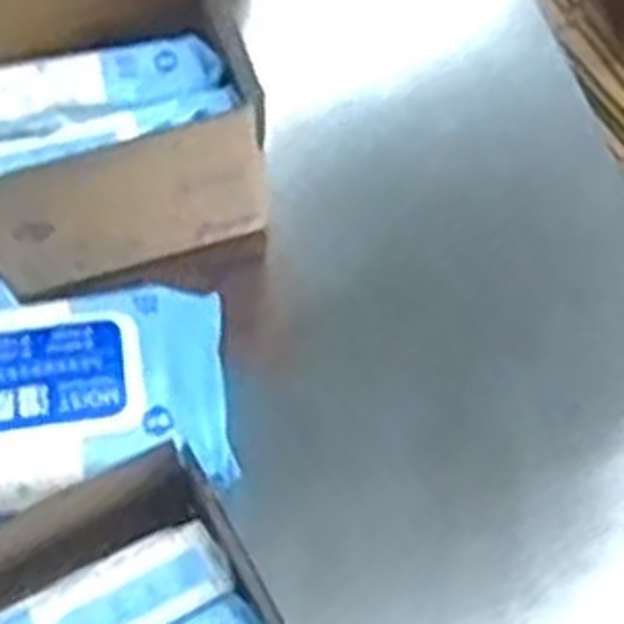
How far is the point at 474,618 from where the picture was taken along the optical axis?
0.716m

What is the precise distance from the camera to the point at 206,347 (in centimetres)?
70.6

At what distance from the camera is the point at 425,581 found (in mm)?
720

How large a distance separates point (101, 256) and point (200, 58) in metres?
0.122

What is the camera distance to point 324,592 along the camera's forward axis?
710mm

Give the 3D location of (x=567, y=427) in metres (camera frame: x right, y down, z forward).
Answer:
(0.141, 0.064, 0.744)

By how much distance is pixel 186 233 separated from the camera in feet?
2.492

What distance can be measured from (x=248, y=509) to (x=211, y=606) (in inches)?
4.94

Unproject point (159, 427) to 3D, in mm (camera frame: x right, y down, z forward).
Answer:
(-76, 57, 670)

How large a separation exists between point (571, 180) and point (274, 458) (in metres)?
0.236

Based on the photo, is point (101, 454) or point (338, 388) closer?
point (101, 454)

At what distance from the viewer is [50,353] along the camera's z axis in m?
0.689

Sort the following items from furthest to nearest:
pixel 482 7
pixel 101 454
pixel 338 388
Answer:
pixel 482 7
pixel 338 388
pixel 101 454

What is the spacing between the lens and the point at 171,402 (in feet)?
2.234

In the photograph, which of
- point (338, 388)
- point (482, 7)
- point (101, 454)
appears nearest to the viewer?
point (101, 454)

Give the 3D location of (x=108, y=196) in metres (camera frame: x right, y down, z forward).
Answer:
(-0.108, -0.061, 0.722)

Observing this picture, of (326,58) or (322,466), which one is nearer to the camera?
(322,466)

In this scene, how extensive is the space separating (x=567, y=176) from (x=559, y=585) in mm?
234

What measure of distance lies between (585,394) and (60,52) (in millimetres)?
339

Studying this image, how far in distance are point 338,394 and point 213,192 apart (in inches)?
5.07

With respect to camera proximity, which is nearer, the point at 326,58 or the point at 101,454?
the point at 101,454

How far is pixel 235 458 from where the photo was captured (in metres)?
0.718

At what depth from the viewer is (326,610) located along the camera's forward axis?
707 mm
